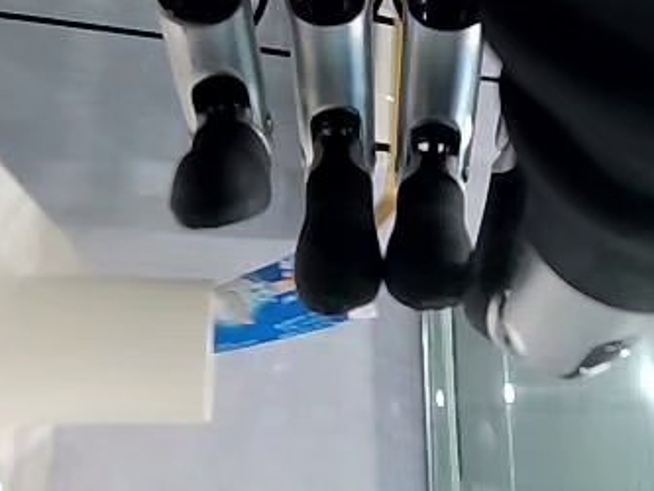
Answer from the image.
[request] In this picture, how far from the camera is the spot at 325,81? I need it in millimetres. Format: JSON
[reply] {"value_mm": 144}
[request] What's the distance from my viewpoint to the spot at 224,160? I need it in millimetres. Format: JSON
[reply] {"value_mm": 132}
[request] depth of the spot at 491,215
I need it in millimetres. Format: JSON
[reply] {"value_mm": 106}
